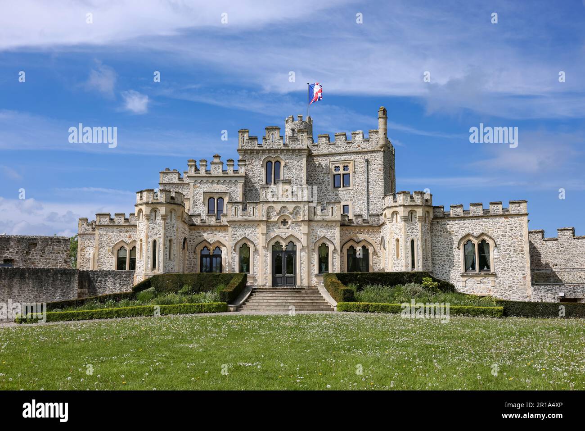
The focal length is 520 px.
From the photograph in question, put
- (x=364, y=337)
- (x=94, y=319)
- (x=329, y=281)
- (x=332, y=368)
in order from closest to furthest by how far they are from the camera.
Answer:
1. (x=332, y=368)
2. (x=364, y=337)
3. (x=94, y=319)
4. (x=329, y=281)

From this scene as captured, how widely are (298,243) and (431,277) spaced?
10.0m

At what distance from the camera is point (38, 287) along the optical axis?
109ft

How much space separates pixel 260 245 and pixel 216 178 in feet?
35.8

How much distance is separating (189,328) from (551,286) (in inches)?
1040

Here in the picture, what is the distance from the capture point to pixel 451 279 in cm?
3806

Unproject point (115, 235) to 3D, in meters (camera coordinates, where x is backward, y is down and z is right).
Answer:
(-43.22, 1.65, -14.78)

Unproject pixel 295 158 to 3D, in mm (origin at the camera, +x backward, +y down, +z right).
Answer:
(-48406, -5300, 315)

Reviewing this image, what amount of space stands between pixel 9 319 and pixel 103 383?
2390 centimetres

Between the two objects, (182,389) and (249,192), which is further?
(249,192)

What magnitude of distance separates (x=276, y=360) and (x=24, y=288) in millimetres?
24897

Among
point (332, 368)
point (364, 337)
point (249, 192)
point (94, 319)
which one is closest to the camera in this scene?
point (332, 368)

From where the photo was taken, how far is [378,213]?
136 ft

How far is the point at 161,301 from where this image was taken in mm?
30484

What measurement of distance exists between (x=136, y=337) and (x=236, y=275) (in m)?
17.2

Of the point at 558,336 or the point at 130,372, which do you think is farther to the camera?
the point at 558,336

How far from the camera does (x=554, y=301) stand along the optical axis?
116 feet

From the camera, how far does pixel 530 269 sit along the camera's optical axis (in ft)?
127

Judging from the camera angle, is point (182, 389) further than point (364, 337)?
No

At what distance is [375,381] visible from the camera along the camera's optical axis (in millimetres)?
11609

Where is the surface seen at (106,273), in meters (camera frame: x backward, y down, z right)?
(-37.84, 4.24, -13.57)

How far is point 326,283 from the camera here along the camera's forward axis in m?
35.7

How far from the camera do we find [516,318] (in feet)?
85.5
